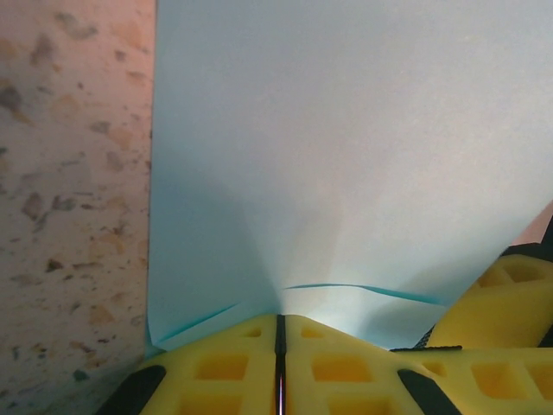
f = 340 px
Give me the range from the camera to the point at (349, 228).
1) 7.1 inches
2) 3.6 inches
2) 3.6 inches

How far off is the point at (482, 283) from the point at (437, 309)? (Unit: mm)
21 millimetres

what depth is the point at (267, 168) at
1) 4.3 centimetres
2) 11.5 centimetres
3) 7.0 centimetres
3) 7.0 centimetres

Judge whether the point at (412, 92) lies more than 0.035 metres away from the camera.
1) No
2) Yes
2) Yes

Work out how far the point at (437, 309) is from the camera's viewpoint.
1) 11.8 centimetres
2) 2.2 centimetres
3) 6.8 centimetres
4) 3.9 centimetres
1) 11.8 centimetres

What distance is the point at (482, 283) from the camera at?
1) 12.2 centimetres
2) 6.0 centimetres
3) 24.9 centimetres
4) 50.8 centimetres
1) 12.2 centimetres

